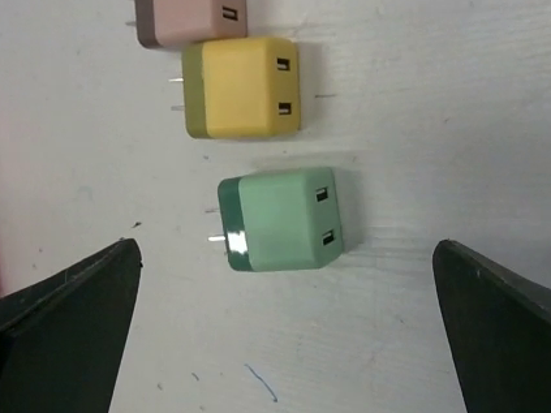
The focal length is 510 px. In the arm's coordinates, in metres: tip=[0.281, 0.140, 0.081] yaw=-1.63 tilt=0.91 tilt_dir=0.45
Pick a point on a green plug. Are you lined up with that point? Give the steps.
Green plug: pixel (282, 222)
Where the gripper would land if lowered straight down: (380, 218)
Gap right in the image ≈ -0.031 m
Gap up in the image ≈ -0.001 m
Image right, in the arm's axes = (cos(yaw), sin(yaw)) = (cos(-1.63), sin(-1.63)) = (-0.059, -0.998)
Image up, in the arm's axes = (-sin(yaw), cos(yaw)) = (0.998, -0.059)
Move = gap right · image right + gap up · image up = -0.031 · (-0.059, -0.998) + (-0.001) · (0.998, -0.059) = (0.001, 0.031) m
Goal = tip + move = (0.281, 0.140) + (0.001, 0.031) = (0.282, 0.171) m
Length of the move = √(0.001² + 0.031²) = 0.031 m
Lined up (within 0.02 m)? 0.031 ≥ 0.02, so no
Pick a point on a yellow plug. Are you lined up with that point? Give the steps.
Yellow plug: pixel (241, 85)
Where the gripper would land if lowered straight down: (380, 218)
Gap right in the image ≈ -0.048 m
Gap up in the image ≈ 0.053 m
Image right, in the arm's axes = (cos(yaw), sin(yaw)) = (cos(-1.63), sin(-1.63)) = (-0.059, -0.998)
Image up, in the arm's axes = (-sin(yaw), cos(yaw)) = (0.998, -0.059)
Move = gap right · image right + gap up · image up = -0.048 · (-0.059, -0.998) + 0.053 · (0.998, -0.059) = (0.056, 0.045) m
Goal = tip + move = (0.281, 0.140) + (0.056, 0.045) = (0.337, 0.185) m
Length of the move = √(0.056² + 0.045²) = 0.072 m
Lined up (within 0.02 m)? 0.072 ≥ 0.02, so no
